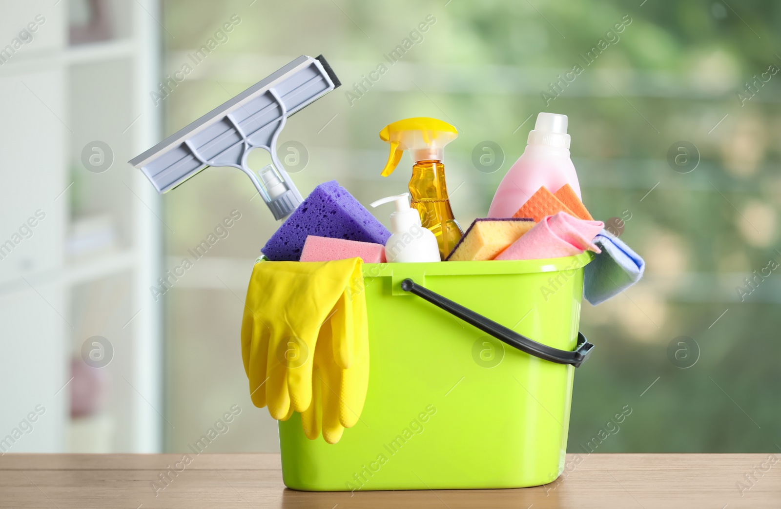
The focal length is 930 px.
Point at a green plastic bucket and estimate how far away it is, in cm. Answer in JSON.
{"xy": [455, 383], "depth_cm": 86.0}
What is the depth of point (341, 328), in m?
0.827
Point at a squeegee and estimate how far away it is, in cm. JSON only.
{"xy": [244, 134], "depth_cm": 94.5}
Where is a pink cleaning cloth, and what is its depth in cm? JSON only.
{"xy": [554, 239], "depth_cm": 85.3}
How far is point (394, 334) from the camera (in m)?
0.859
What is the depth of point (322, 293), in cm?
82.6
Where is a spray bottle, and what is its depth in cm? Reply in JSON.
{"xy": [426, 173], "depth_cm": 100.1}
